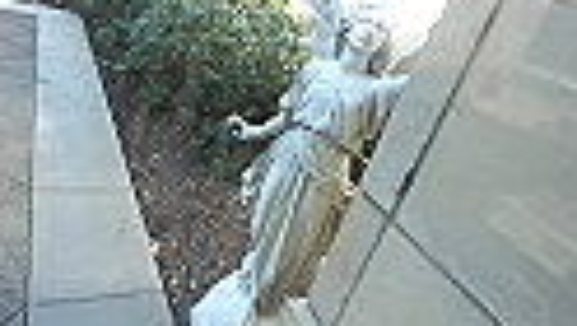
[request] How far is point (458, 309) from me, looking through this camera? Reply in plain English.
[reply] The camera is separated from point (458, 309) by 0.610 m.
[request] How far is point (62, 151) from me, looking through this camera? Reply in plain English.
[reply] The camera is separated from point (62, 151) by 2.100 m.
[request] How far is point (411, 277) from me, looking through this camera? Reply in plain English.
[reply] The camera is separated from point (411, 277) by 0.684 m.
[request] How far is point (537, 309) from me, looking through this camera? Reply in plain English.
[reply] The camera is separated from point (537, 309) by 0.526 m.
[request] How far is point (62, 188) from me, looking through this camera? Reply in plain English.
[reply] The camera is separated from point (62, 188) by 1.900 m.
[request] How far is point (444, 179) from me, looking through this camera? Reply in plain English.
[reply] The camera is separated from point (444, 179) by 0.652 m.
